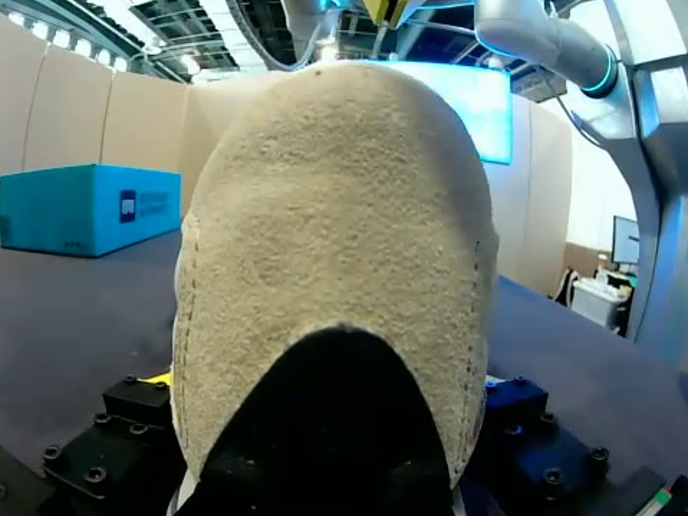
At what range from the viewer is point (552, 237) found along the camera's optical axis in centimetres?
241.6

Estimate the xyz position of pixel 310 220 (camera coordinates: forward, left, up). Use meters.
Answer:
(0.066, 0.007, 0.008)

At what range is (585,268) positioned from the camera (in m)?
2.179

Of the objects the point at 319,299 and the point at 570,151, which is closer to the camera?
the point at 319,299

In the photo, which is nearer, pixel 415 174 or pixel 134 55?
pixel 415 174

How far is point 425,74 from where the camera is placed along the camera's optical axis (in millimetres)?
1694

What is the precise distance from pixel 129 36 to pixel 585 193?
23.677 ft

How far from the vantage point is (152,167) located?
85.05 inches

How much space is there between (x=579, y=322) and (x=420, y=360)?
0.320 m

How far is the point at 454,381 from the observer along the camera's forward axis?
0.064 m

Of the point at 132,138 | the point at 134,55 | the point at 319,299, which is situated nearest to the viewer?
the point at 319,299

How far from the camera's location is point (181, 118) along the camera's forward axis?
226.3 cm

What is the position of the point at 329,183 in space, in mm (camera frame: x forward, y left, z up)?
(67, 3, 17)

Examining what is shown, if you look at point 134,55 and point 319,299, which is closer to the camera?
point 319,299

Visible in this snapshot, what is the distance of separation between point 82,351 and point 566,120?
3.635 m

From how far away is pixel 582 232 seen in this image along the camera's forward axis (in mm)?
2328

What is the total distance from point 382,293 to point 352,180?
2.6 centimetres

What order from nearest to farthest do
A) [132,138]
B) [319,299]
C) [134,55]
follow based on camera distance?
1. [319,299]
2. [132,138]
3. [134,55]

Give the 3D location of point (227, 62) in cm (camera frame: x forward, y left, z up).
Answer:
(496.5, 234.3, 400.8)

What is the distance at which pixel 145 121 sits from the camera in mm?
1971

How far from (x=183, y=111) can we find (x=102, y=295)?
2730 mm

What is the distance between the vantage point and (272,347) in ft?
0.198

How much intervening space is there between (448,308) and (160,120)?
9.331ft
